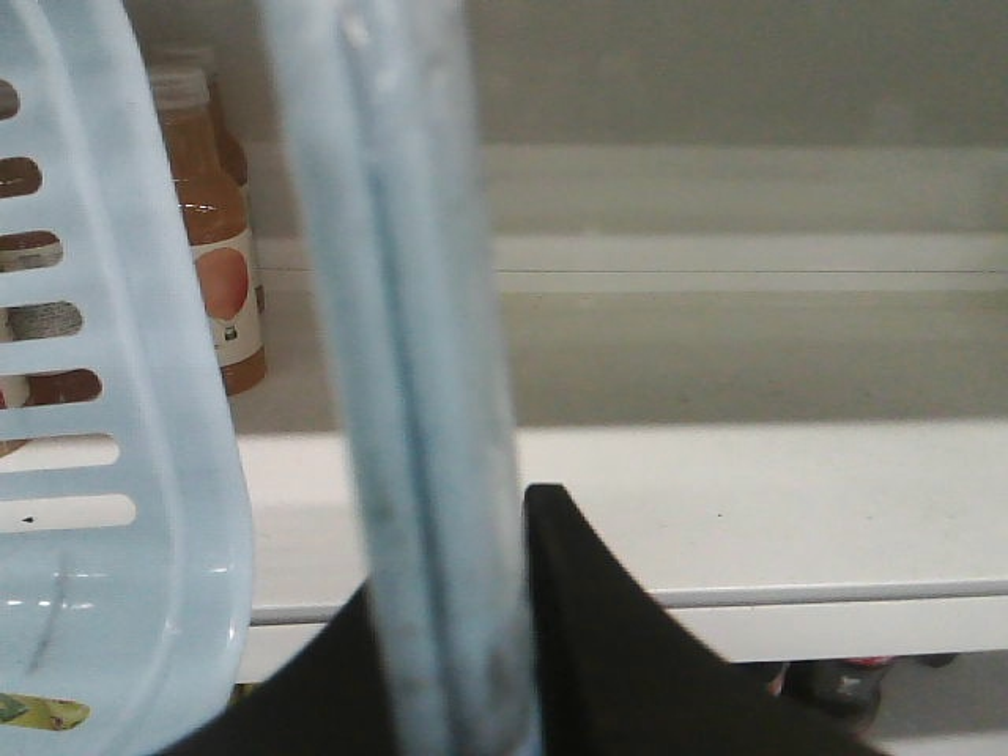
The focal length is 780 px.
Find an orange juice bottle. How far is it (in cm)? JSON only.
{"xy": [211, 203], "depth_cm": 46.3}
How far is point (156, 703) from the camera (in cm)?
17.7
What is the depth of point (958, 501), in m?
0.425
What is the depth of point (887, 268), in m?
0.671
